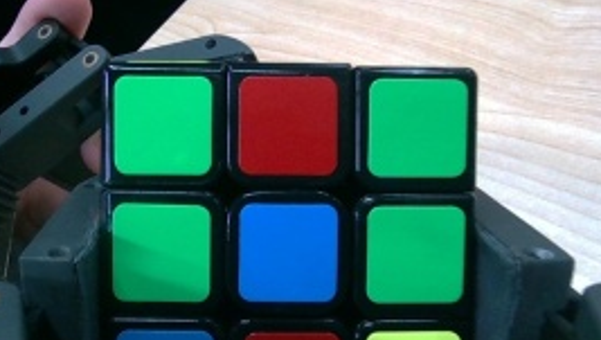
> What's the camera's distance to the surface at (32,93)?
12.6 centimetres.
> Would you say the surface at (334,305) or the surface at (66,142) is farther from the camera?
The surface at (66,142).
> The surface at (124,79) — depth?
7.6 centimetres.
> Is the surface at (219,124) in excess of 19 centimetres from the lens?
No.
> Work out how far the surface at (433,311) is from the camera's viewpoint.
8.4 centimetres.
